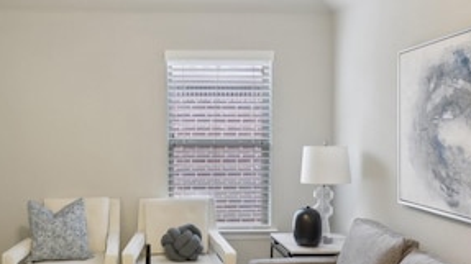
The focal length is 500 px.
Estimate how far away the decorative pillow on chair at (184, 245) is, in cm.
385.0
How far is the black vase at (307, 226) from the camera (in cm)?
370.5
